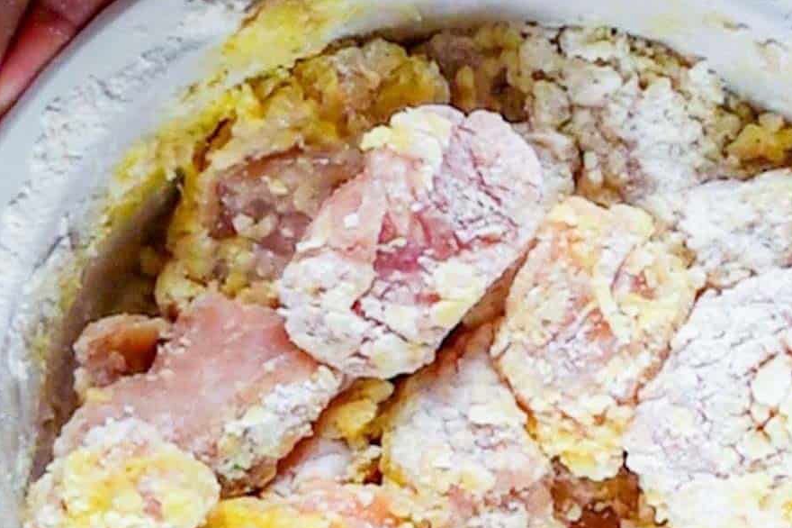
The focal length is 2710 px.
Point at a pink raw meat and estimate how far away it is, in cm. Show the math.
Location: (411, 240)
Edges: (318, 357), (508, 126)
Size in the image = √((508 - 318)² + (357 - 126)²) = 299 px
True size ≈ 5.0 cm
Distance = focal length × true size / size in the image = 2710 × 5.0 / 299 = 45.3 cm
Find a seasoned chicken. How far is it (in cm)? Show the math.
Location: (589, 328)
Edges: (563, 460), (618, 204)
Size in the image = √((618 - 563)² + (460 - 204)²) = 262 px
True size ≈ 4.4 cm
Distance = focal length × true size / size in the image = 2710 × 4.4 / 262 = 45.5 cm
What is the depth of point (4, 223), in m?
0.459
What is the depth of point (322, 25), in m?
0.464
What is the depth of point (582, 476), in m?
0.466
